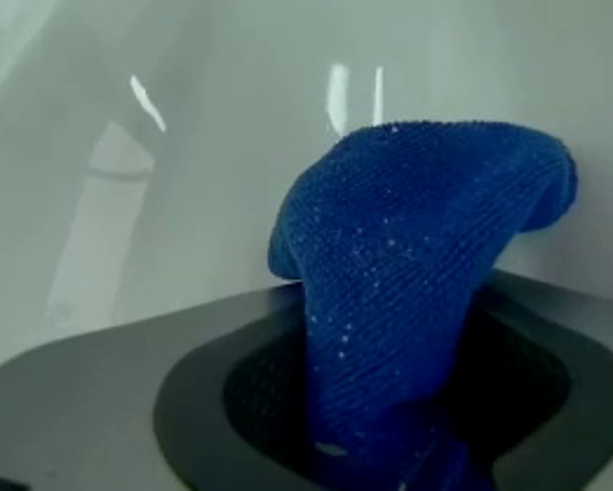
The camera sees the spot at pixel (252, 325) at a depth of 87 mm.
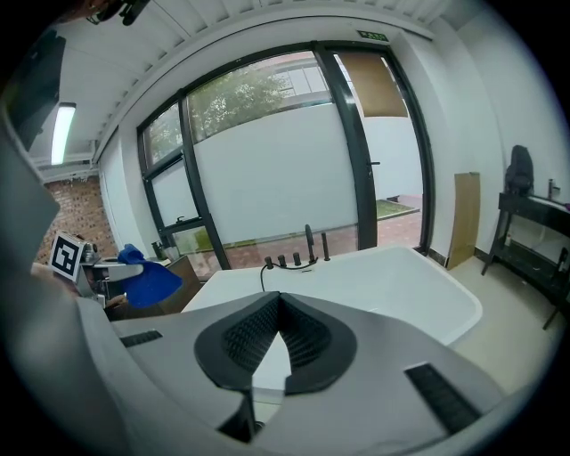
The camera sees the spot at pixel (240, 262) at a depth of 1522 mm.
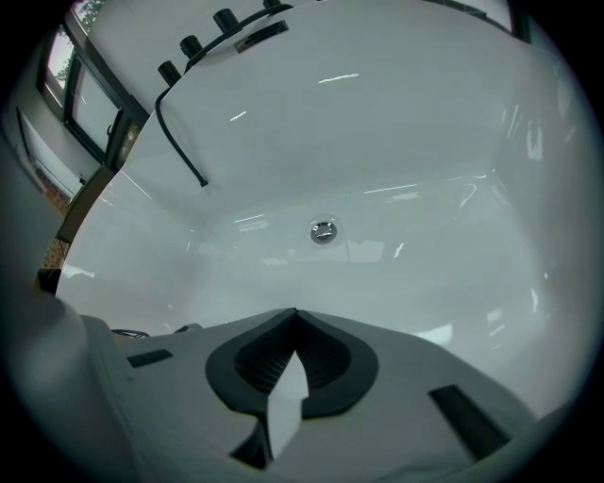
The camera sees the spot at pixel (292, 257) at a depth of 364 mm.
